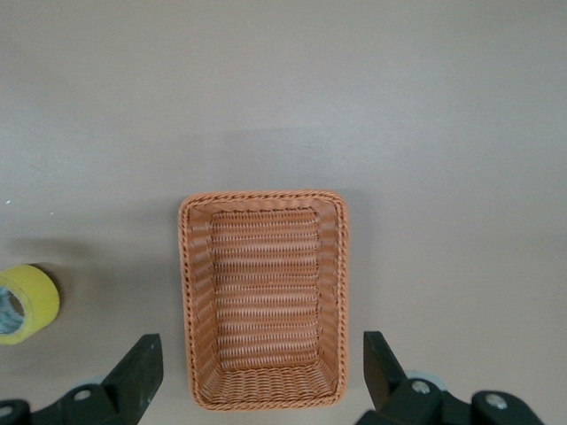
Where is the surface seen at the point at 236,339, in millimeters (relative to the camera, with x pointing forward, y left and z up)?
(576, 82, -212)

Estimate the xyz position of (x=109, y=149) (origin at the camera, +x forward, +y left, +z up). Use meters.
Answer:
(0.533, 0.276, 0.101)

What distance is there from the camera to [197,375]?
1.719ft

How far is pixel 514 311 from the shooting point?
57.8cm

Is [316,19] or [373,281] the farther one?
[373,281]

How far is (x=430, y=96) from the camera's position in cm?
52.9

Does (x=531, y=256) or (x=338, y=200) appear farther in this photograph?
(x=531, y=256)

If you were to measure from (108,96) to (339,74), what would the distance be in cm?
35.7

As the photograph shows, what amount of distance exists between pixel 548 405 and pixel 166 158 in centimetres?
78.0

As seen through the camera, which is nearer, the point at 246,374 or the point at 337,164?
the point at 337,164

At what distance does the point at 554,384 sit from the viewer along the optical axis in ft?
1.958

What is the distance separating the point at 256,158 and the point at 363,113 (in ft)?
0.594

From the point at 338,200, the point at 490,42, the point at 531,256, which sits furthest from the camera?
the point at 531,256

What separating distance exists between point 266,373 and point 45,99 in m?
0.561

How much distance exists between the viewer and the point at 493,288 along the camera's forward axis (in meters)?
0.572

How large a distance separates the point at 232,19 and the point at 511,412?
1.843ft

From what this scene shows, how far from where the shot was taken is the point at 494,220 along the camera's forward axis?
0.557 meters

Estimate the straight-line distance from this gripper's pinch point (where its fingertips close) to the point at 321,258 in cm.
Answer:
39.5

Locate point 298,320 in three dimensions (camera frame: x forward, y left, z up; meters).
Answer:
(0.574, -0.021, -0.179)

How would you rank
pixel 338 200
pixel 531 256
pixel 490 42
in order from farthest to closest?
pixel 531 256, pixel 490 42, pixel 338 200

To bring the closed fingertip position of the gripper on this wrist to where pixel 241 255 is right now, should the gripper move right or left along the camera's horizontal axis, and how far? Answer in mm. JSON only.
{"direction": "left", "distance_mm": 61}

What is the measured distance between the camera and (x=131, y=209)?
1.791 feet

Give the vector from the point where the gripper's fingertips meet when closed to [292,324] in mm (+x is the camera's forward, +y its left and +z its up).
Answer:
(411, -23, -126)

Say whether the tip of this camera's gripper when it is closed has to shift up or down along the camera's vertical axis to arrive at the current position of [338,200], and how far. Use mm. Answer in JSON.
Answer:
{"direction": "up", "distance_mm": 79}

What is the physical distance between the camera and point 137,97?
523mm

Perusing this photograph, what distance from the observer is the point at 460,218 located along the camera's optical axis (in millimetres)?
556

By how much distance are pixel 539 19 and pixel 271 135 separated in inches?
17.39
